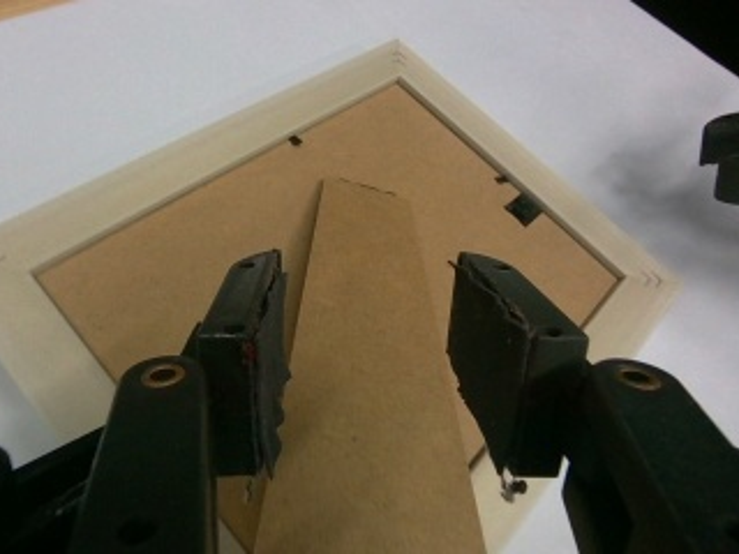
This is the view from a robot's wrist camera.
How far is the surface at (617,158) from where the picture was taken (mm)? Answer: 328
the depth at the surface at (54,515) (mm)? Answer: 57
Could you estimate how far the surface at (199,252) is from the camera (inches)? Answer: 8
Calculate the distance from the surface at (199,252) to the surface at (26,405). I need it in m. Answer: 0.08
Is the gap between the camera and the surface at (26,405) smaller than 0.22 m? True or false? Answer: True
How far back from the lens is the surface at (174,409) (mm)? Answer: 62
